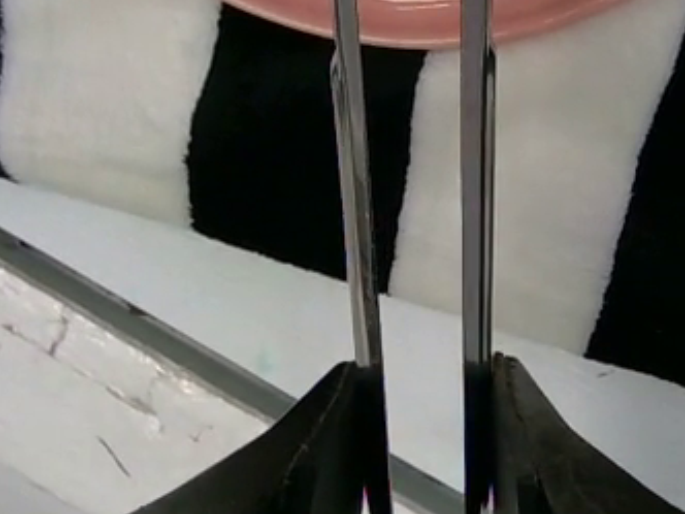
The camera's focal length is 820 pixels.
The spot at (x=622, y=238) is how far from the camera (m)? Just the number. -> 0.204
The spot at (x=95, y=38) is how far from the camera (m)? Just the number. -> 0.235
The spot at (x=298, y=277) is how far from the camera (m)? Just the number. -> 0.254
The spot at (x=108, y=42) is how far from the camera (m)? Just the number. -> 0.235
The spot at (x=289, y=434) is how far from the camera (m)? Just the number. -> 0.107
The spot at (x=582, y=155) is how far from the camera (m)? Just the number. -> 0.200
